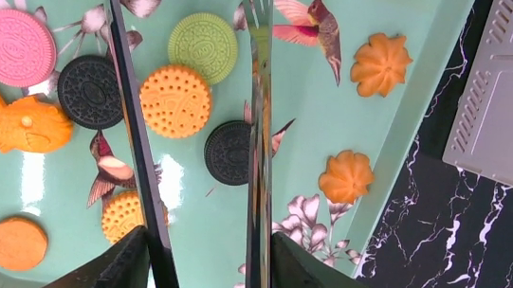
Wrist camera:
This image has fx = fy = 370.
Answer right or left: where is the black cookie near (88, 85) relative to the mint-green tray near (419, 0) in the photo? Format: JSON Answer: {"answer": "left"}
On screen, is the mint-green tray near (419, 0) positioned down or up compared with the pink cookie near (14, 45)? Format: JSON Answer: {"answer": "up"}
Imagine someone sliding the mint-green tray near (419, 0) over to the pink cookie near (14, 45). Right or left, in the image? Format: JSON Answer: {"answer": "left"}
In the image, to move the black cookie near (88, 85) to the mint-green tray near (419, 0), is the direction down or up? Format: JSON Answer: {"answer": "up"}
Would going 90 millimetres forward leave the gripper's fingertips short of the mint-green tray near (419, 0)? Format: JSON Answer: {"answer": true}
